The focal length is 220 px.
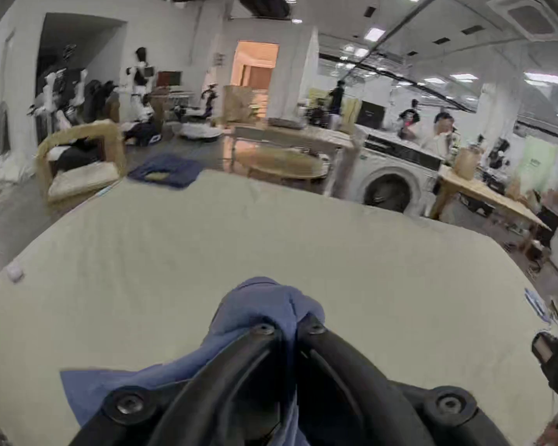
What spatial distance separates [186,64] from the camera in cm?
441.8

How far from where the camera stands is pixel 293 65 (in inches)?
190.22

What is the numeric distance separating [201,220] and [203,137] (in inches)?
130.97

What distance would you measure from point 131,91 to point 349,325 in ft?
12.39

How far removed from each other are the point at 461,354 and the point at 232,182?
0.96 metres

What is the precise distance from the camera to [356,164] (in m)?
1.27

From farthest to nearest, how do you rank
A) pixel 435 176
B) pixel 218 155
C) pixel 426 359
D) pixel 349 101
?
1. pixel 349 101
2. pixel 218 155
3. pixel 435 176
4. pixel 426 359

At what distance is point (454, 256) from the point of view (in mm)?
698

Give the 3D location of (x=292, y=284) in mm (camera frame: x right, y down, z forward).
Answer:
(29, 138, 483)

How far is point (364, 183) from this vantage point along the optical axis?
52.32 inches

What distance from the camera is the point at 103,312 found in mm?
314

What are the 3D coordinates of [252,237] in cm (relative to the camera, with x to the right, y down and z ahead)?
(-7.3, 4.0, 60.6)

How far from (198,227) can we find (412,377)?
0.63 meters

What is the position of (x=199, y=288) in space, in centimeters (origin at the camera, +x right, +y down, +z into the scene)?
(-16.5, 13.5, 42.6)

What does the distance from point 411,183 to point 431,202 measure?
23.2cm

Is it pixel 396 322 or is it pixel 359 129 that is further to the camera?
pixel 359 129

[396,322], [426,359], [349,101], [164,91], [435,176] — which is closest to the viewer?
[426,359]

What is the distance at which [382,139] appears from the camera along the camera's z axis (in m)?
1.16

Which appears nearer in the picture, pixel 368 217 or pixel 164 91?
pixel 368 217

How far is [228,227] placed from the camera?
622 mm

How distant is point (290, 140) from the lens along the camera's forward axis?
1396 mm

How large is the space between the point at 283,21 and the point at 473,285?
662.6 centimetres

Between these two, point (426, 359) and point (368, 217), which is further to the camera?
point (368, 217)
